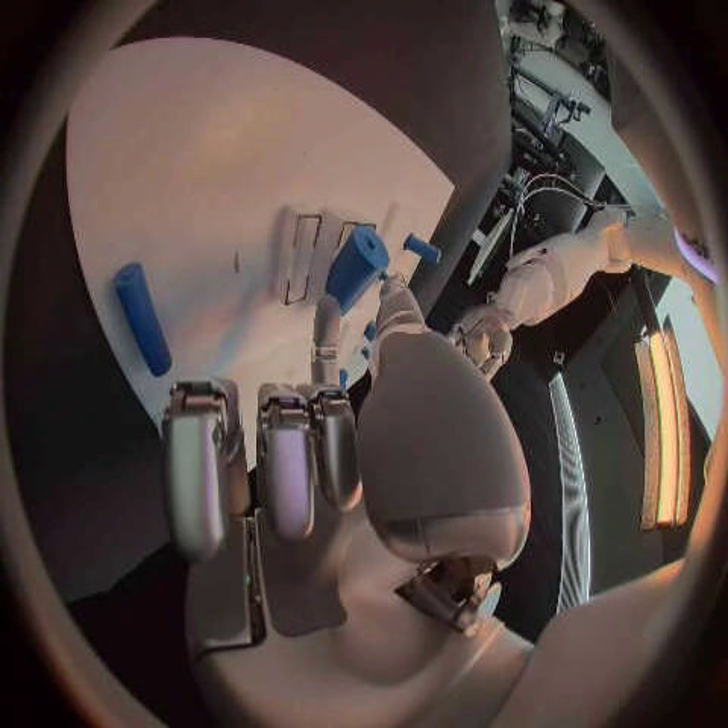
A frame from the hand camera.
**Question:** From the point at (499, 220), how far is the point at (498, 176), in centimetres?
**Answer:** Close to 109.3 cm.

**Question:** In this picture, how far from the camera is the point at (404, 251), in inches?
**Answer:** Somewhere near 10.0 in.

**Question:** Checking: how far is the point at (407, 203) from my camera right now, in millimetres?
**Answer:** I'd estimate 198 mm.

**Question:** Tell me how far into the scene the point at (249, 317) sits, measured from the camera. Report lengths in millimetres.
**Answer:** Around 135 mm.

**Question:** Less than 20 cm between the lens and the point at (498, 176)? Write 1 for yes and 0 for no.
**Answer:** 0

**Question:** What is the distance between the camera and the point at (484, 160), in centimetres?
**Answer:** 27.7 cm, roughly.

